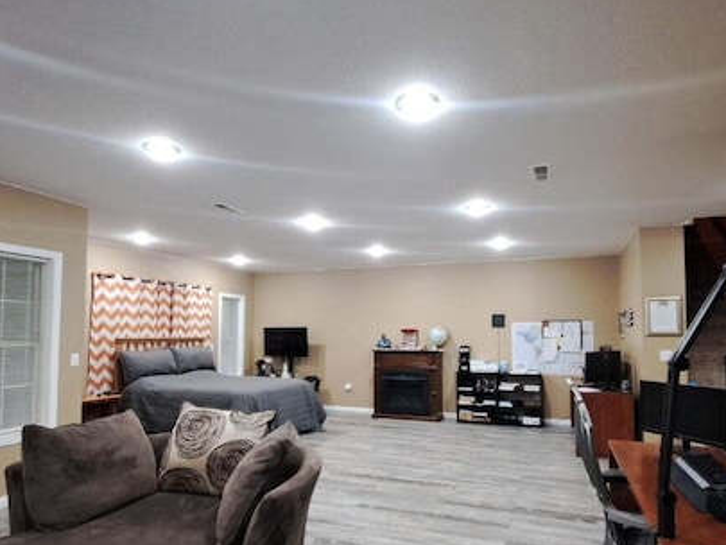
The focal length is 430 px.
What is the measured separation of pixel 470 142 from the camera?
2625 mm

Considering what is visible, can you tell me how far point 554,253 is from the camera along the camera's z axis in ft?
19.8

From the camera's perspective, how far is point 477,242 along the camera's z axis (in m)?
5.44

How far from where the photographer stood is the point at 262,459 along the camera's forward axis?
1.79 meters

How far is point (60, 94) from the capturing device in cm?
231

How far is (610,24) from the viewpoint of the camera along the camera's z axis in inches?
63.8

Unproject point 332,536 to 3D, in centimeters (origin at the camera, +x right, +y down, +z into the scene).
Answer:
(-20, 177, 273)

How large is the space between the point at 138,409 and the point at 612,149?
5.52 m

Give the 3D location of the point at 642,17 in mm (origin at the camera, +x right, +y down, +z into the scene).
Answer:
(997, -891, 1576)

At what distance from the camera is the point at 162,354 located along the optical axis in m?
6.04

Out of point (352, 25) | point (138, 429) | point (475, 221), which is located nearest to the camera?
point (352, 25)

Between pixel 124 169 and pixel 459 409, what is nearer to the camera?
pixel 124 169

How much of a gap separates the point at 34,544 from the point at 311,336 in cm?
609

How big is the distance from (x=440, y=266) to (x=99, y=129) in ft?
17.0

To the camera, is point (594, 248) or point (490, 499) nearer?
point (490, 499)

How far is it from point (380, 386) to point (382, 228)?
3059mm

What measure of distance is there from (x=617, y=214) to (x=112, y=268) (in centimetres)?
604

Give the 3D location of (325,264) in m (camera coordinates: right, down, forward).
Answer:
(-0.59, -0.08, 7.39)

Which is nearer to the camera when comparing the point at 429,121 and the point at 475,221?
the point at 429,121

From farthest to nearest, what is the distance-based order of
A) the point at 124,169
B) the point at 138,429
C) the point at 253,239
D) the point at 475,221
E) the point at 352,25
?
the point at 253,239 → the point at 475,221 → the point at 124,169 → the point at 138,429 → the point at 352,25

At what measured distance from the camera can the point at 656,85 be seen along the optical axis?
198cm

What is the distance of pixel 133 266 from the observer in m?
6.30

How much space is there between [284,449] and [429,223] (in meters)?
3.15
